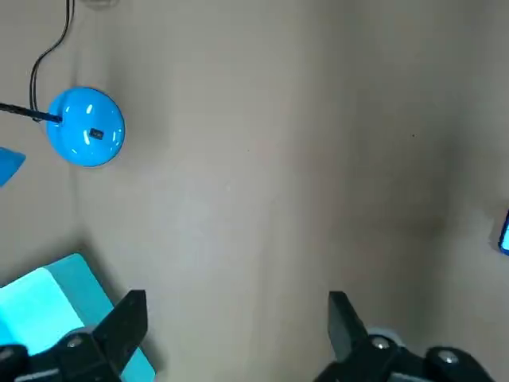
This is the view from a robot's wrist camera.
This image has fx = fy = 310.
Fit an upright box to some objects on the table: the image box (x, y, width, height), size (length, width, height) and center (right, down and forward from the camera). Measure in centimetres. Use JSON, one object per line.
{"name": "blue round lamp base", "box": [46, 87, 79, 80], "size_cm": [13.7, 13.2, 2.8], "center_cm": [-30.4, -11.4, 55.6]}

